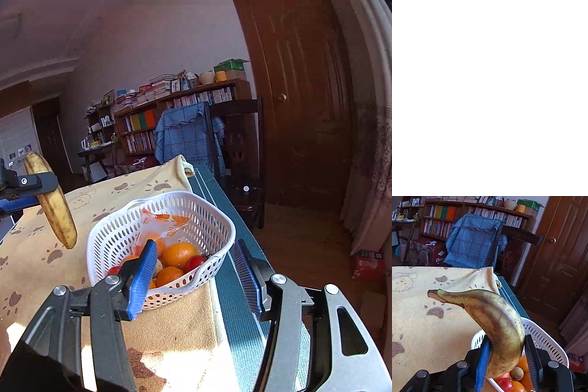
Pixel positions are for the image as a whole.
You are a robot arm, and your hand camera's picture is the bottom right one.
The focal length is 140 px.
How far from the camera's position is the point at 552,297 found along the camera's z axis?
5.050ft

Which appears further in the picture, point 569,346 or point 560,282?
point 560,282

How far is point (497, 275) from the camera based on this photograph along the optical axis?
134.5 centimetres

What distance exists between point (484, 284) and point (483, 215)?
1.234 meters

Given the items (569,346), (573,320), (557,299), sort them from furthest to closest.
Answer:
(557,299), (573,320), (569,346)

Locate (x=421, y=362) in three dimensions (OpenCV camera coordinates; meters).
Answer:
(-0.138, 0.129, 0.220)

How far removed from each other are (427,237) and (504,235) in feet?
4.209

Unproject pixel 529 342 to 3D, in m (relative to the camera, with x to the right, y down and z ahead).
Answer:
(0.031, 0.039, 0.102)

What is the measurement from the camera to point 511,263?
1.266m

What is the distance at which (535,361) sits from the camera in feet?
0.254

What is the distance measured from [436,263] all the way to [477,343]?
147.1cm

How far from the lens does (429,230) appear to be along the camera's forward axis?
178.5 cm

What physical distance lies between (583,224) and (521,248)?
77.9 cm

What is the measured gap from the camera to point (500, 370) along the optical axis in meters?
0.111

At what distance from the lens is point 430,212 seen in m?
1.693

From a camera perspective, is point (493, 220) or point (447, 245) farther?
point (447, 245)

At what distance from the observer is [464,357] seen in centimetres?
25.8
